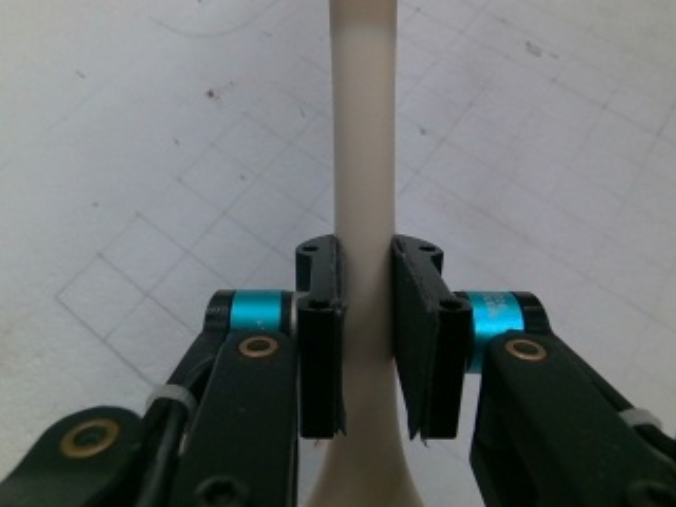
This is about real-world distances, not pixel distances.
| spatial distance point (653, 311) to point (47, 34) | 26.9 cm |
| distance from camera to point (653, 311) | 16.3 cm |
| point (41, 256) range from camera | 15.6 cm |
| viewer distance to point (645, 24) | 22.3 cm |
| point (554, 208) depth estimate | 17.7 cm |
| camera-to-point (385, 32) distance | 9.2 cm |
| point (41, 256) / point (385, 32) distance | 13.8 cm |
